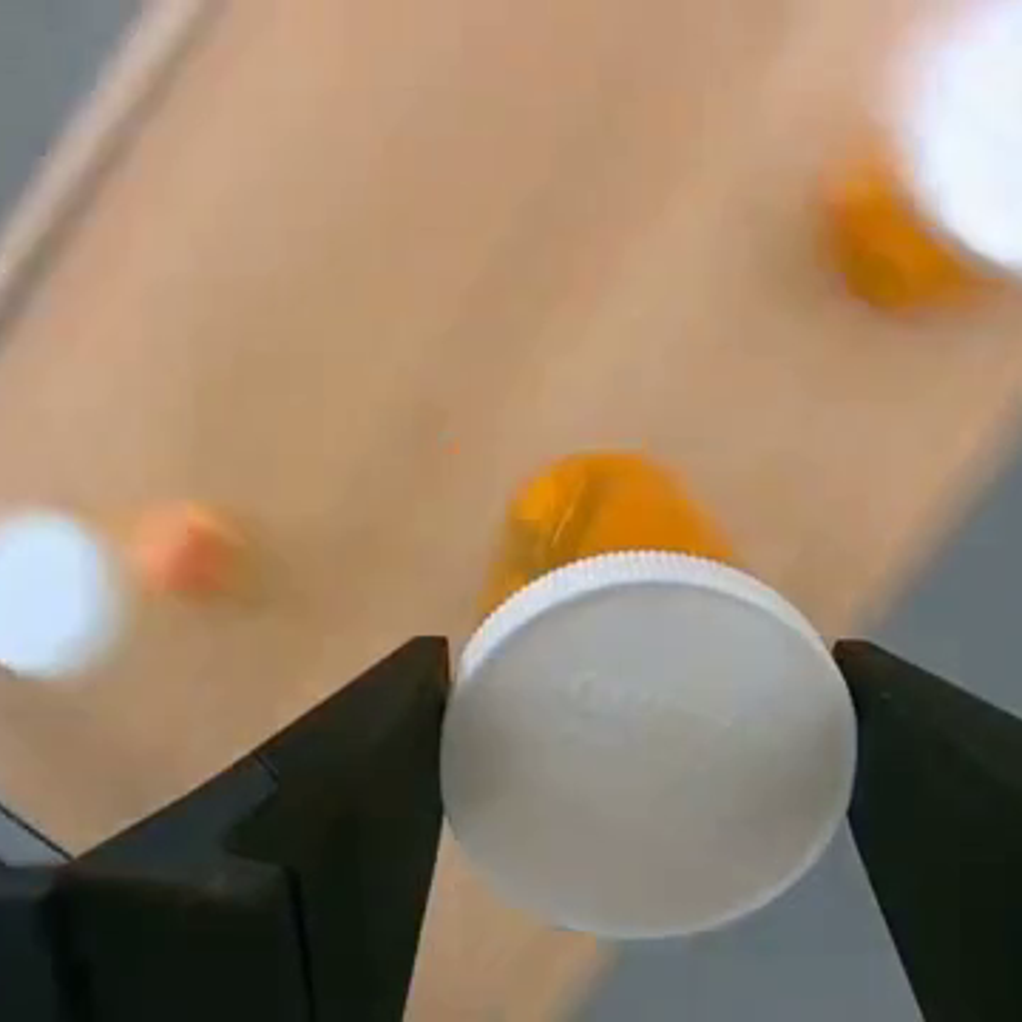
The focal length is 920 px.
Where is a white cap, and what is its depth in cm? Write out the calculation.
Pixel: (648, 745)
Edge pixels: (441, 745), (855, 745)
Size in the image = 855 - 441 = 414 px
Real size ≈ 4.2 cm
Distance from the camera = focal length * real size / size in the image = 920 * 4.2 / 414 = 9.3 cm
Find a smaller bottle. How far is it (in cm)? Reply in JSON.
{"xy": [41, 591], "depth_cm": 14.5}
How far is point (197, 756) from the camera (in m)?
0.210
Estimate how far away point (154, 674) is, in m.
0.209
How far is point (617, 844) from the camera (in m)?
0.097
